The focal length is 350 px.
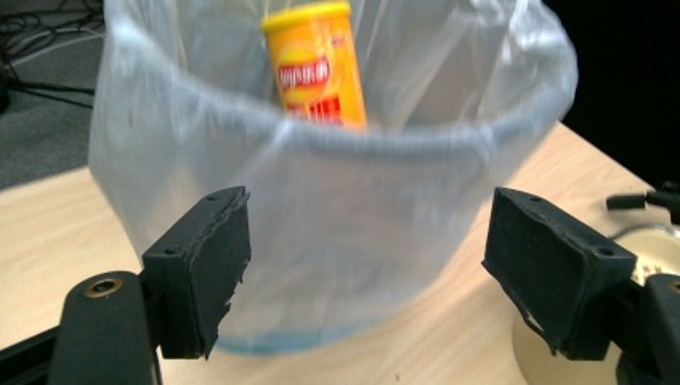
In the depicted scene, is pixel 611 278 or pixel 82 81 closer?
pixel 611 278

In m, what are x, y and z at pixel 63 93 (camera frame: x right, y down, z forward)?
(-1.120, -0.399, 1.402)

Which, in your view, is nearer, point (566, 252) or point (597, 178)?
point (566, 252)

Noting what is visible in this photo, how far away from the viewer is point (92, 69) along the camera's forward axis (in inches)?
59.88

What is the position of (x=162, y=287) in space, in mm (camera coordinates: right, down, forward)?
(-35, 19, 69)

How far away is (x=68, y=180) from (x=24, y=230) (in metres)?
0.072

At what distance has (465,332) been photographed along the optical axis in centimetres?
35.3

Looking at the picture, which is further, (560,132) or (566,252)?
(560,132)

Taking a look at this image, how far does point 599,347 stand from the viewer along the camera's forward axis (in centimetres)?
7.4

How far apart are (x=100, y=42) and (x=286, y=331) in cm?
191.5

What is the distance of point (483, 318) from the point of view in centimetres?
36.5

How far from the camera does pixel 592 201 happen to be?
1.646ft

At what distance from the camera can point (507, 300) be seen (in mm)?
381

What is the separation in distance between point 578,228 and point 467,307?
0.324m

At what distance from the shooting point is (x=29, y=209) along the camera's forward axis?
382mm

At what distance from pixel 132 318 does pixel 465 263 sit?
1.304 feet

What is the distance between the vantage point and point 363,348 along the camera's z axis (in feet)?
1.087
